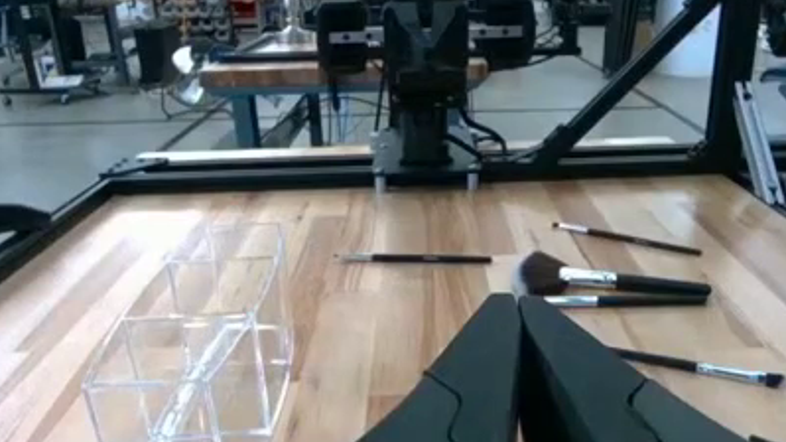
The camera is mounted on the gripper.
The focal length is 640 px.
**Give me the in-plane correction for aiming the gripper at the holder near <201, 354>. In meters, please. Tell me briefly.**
Approximately 0.190 metres left and 0.176 metres down.

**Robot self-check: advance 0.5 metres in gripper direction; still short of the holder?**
No.

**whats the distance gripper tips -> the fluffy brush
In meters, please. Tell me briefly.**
I'd put it at 0.406 metres.

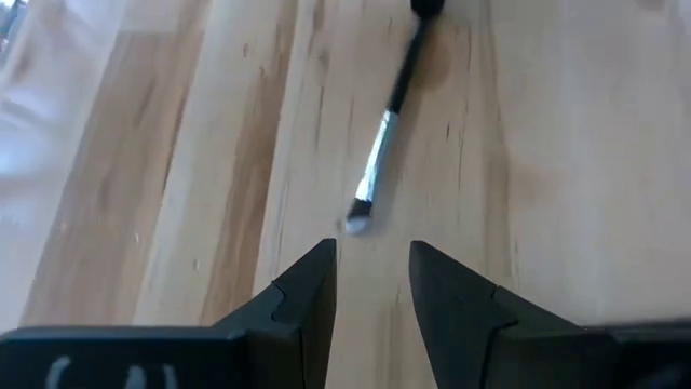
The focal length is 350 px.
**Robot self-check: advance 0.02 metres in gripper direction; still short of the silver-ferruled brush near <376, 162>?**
Yes.

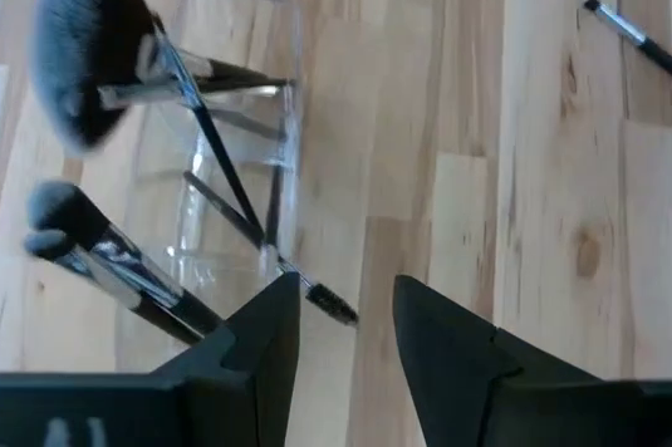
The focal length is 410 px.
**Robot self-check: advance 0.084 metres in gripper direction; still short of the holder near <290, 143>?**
Yes.

